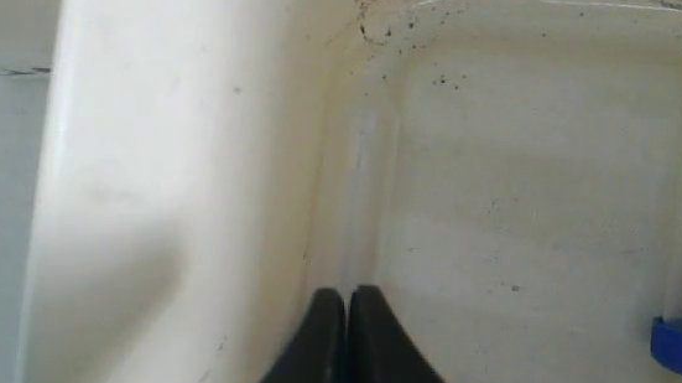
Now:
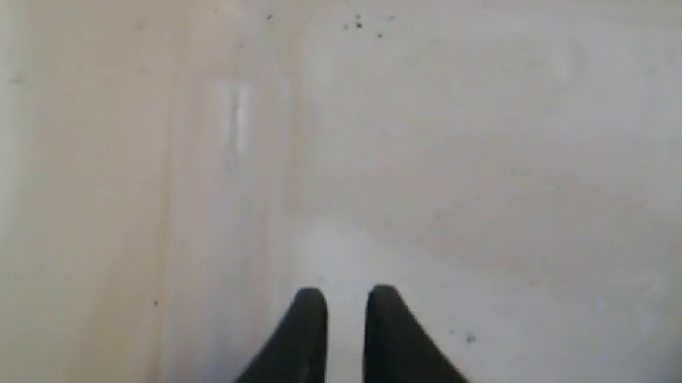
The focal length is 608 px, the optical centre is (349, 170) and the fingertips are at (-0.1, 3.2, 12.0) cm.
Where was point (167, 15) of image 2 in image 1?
[325, 73]
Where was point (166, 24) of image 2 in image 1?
[323, 79]
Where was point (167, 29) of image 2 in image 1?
[324, 82]
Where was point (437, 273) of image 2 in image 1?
[490, 244]
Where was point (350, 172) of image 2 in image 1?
[434, 176]
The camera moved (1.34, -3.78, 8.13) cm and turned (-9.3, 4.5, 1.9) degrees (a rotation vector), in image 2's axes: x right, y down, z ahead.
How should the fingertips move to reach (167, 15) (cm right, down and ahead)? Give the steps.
In image 1: (325, 73)
Lens distortion: small
Without the rotation = (325, 73) rotated by (9.3, -4.5, -1.9) degrees = (270, -31)
Parallax in x = 270 - 167 = 103 px
Pixels from centre = 270 - 349 = -79 px
Depth = (focal length * move right - pixels from centre * move ahead) / parallax = (608 * 1.34 - (-79) * 8.13) / 103 = (814.72 - (-642.27)) / 103 = 1456.99 / 103 = 14.1 cm
Right of the camera = (x - centre x) * depth / focal length = (167 - 349) * 14.1 / 608 = -4.2 cm
Down from the camera = (y - centre y) * depth / focal length = (15 - 170) * 14.1 / 608 = -3.6 cm
From the fingertips = (right, down, depth) - fingertips = (-4.2, -3.6, 14.1) - (-0.1, 3.2, 12.0) = (-4.1, -6.8, 2.1) cm
Between the fingers? no
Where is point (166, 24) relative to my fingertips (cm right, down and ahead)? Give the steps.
In image 1: (323, 79)
Lens distortion: small
Without the rotation = (323, 79) rotated by (9.3, -4.5, -1.9) degrees = (268, -25)
Parallax in x = 268 - 166 = 102 px
Pixels from centre = 268 - 349 = -81 px
Depth = (focal length * move right - pixels from centre * move ahead) / parallax = (608 * 1.34 - (-81) * 8.13) / 102 = (814.72 - (-658.53)) / 102 = 1473.25 / 102 = 14.4 cm
Right of the camera = (x - centre x) * depth / focal length = (166 - 349) * 14.4 / 608 = -4.3 cm
Down from the camera = (y - centre y) * depth / focal length = (24 - 170) * 14.4 / 608 = -3.5 cm
From the fingertips = (right, down, depth) - fingertips = (-4.3, -3.5, 14.4) - (-0.1, 3.2, 12.0) = (-4.2, -6.7, 2.4) cm
Between the fingers? no
